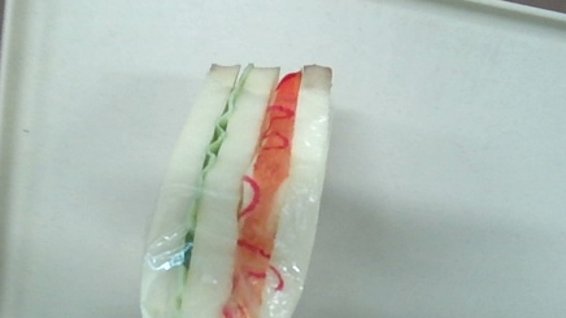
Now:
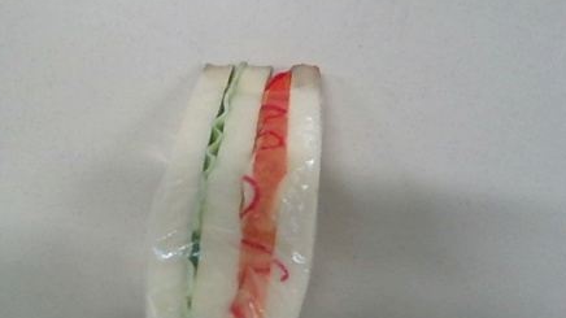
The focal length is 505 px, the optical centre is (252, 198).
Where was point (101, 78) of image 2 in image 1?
hidden
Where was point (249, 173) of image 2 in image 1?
moved
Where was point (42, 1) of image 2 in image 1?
[180, 63]
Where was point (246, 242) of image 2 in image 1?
moved
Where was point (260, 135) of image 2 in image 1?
moved
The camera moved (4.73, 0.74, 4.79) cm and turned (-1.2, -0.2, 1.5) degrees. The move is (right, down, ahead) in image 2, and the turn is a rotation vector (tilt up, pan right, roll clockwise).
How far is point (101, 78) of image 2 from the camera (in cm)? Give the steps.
Match in image 1: hidden, so can't triangulate
Depth by eye ≈ 20.5 cm
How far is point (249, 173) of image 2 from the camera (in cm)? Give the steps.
Match in image 1: it moved, so can't triangulate
Depth by eye ≈ 15.2 cm
